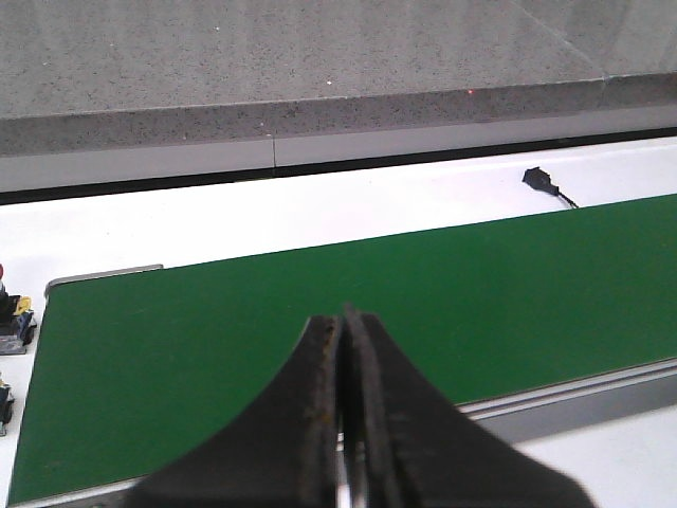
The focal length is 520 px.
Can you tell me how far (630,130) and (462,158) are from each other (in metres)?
0.24

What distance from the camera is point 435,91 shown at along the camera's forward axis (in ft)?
1.79

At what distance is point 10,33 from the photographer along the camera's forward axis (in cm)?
60.3

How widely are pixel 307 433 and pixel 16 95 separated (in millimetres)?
547

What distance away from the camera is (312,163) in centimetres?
59.1

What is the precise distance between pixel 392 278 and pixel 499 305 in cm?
7.7

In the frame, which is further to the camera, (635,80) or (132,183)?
(635,80)

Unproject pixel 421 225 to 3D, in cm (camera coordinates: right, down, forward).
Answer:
(8.4, -0.5, 53.0)

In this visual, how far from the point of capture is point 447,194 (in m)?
0.57

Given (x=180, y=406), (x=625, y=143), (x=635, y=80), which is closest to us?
(x=180, y=406)

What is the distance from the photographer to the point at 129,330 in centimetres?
34.0

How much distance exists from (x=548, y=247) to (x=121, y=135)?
402 mm

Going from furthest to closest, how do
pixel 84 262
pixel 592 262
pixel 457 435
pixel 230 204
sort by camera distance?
pixel 230 204 > pixel 84 262 > pixel 592 262 > pixel 457 435

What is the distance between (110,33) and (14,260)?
29.6 cm

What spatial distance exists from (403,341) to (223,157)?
30.9 centimetres

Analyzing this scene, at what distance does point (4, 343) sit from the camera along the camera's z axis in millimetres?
391

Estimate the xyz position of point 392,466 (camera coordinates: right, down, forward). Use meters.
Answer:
(0.007, 0.029, 0.064)

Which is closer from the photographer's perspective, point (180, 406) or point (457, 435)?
point (457, 435)

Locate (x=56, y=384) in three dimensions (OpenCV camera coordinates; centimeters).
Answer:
(-16.7, 9.1, 31.0)

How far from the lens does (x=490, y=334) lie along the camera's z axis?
0.35 metres

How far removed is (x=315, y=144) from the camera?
0.57 m

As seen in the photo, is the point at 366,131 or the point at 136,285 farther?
the point at 366,131

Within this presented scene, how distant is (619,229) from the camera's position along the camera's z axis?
0.43 m
